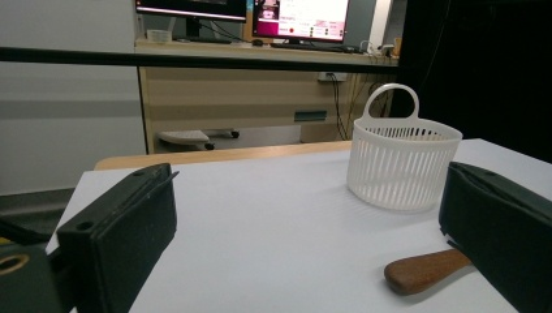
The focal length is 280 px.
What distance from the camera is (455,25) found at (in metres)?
1.200

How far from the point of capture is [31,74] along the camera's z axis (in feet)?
3.553

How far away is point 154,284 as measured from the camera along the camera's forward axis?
0.222 meters

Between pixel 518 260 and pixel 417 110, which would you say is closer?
pixel 518 260

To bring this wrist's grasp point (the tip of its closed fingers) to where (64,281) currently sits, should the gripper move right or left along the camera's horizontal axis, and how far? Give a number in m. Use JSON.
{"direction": "left", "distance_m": 0.050}

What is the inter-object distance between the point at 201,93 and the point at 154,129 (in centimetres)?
29.2

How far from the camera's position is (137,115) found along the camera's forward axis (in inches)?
50.64

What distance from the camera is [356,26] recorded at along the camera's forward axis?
2862 mm

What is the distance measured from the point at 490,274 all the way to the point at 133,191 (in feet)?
0.309

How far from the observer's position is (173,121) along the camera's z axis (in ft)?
4.613

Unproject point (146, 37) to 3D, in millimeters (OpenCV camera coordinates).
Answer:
(-606, -556, 1308)

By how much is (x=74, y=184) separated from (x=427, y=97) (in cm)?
173.2

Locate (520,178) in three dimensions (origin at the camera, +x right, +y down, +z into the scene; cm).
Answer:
(40.8, 3.6, 46.9)

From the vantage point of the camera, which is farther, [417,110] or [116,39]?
[116,39]

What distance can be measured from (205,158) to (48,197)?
1.202m

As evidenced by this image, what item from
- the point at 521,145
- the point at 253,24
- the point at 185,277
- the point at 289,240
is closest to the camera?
the point at 185,277

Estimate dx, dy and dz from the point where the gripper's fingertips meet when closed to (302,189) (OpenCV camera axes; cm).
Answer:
(2.6, 3.7, 26.8)

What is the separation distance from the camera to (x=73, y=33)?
1.075 meters

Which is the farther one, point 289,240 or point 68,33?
point 68,33

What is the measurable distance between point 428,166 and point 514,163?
33.7 cm

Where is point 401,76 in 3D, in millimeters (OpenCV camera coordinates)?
(658, -422, 1481)

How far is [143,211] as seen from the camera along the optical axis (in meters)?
0.071

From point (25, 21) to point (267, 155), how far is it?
3.680ft

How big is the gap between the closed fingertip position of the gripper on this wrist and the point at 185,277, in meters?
0.173

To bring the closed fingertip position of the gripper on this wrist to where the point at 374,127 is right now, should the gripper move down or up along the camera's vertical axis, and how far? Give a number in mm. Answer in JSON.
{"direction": "up", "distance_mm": 48}

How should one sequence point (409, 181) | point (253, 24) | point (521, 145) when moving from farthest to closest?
1. point (253, 24)
2. point (521, 145)
3. point (409, 181)

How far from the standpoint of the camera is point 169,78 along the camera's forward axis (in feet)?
4.285
